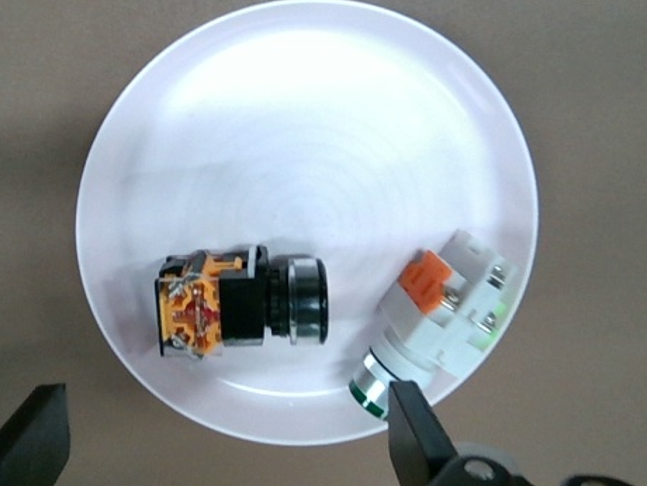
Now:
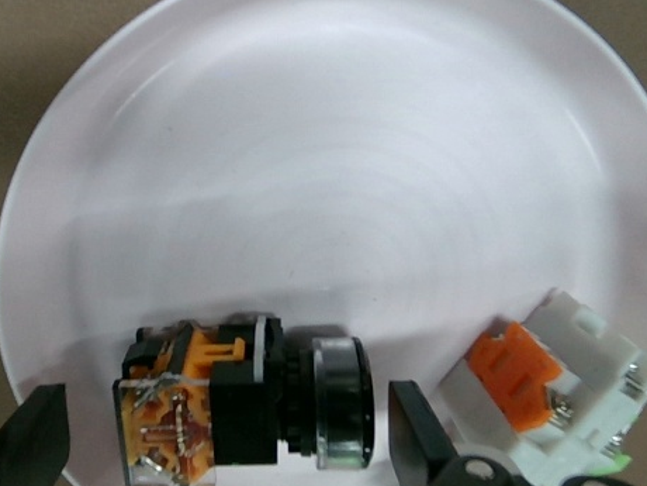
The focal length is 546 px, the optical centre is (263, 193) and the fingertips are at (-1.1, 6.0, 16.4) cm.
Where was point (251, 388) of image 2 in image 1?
[246, 282]
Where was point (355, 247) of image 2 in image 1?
[318, 198]
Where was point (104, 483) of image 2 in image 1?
[147, 358]
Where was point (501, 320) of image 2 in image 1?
[422, 251]
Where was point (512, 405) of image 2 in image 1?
[423, 299]
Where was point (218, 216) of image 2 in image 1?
[224, 175]
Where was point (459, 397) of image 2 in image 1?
[392, 304]
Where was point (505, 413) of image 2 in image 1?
[418, 305]
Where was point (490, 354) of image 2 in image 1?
[413, 273]
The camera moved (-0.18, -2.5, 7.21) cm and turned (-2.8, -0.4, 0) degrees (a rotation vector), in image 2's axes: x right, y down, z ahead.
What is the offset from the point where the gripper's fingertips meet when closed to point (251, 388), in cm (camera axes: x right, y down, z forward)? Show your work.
Same point in image 1: (246, 282)
Lens distortion: small
Corrected for the turn = (246, 282) rotated by (2.8, 0.4, 0) degrees = (250, 255)
Parallax in y = 255 - 388 = -133 px
Pixels from centre = 255 - 193 = 62 px
Depth = (focal length · move down - pixels from centre · move ahead) / parallax = (546 · (-2.5) - 62 · 7.21) / (-133) = (-1365 - 447.02) / (-133) = -1812.02 / (-133) = 13.6 cm
Right of the camera = (x - centre x) · depth / focal length = (251 - 263) · 13.6 / 546 = -0.3 cm
Down from the camera = (y - centre y) · depth / focal length = (388 - 193) · 13.6 / 546 = 4.9 cm
Offset = (right, down, depth) - fingertips = (-0.3, 4.9, 13.6) - (-1.1, 6.0, 16.4) = (0.8, -1.1, -2.8) cm
Would closing now pinch that exact spot? maybe
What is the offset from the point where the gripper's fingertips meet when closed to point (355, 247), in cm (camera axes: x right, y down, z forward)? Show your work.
Same point in image 1: (318, 198)
Lens distortion: small
Corrected for the turn = (318, 198) rotated by (2.8, 0.4, 0) degrees = (322, 171)
Parallax in y = 171 - 247 = -76 px
Pixels from centre = 171 - 193 = -22 px
Depth = (focal length · move down - pixels from centre · move ahead) / parallax = (546 · (-2.5) - (-22) · 7.21) / (-76) = (-1365 - (-158.62)) / (-76) = -1206.38 / (-76) = 15.9 cm
Right of the camera = (x - centre x) · depth / focal length = (355 - 263) · 15.9 / 546 = 2.7 cm
Down from the camera = (y - centre y) · depth / focal length = (247 - 193) · 15.9 / 546 = 1.6 cm
Offset = (right, down, depth) - fingertips = (2.7, 1.6, 15.9) - (-1.1, 6.0, 16.4) = (3.8, -4.4, -0.5) cm
Would closing now pinch that exact spot? no
